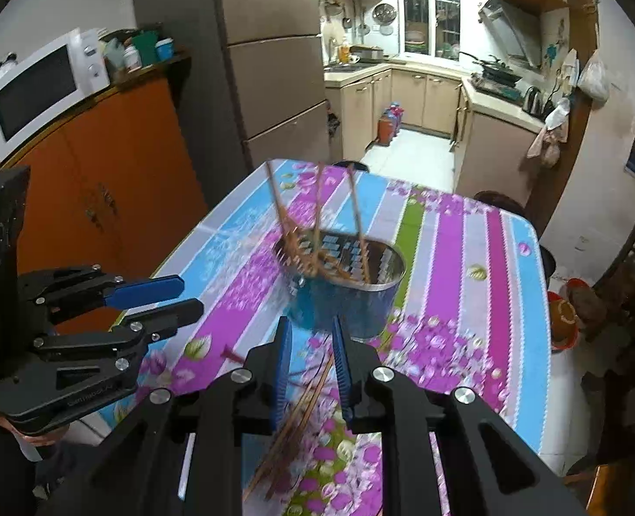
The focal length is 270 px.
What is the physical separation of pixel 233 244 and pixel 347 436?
1.365ft

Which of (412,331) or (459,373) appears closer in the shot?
(459,373)

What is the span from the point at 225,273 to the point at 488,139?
1.553m

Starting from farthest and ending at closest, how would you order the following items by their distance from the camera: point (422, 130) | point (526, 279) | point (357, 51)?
1. point (422, 130)
2. point (357, 51)
3. point (526, 279)

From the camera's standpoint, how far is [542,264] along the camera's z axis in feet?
1.432

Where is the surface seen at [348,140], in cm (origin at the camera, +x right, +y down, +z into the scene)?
(22.5, -85.3, 179.7)

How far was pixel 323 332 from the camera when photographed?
0.390m

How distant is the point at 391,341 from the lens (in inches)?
14.66

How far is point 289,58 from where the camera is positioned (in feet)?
2.696

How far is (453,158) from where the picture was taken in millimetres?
2285

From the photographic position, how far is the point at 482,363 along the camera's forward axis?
0.328 meters

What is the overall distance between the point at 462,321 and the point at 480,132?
136.4 centimetres

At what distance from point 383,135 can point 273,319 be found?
2514mm

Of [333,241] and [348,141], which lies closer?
[333,241]

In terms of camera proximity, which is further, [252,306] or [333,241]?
[252,306]

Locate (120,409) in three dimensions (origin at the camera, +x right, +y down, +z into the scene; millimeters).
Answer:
(-327, 251, 298)

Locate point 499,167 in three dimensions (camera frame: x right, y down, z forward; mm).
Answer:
(1121, -557, 1293)

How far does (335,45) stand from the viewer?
210.3cm

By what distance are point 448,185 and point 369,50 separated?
166.7cm

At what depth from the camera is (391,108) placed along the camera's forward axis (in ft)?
8.057

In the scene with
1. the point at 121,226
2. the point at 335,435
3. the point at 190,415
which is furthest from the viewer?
the point at 121,226

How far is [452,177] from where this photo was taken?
2034 millimetres

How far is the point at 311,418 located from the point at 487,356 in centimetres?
28.1
